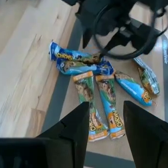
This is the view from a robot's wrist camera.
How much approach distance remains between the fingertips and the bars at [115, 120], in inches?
About 6.8 inches along the axis.
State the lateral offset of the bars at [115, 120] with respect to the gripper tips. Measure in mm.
For the bars at [115, 120]: 33 millimeters to the right.
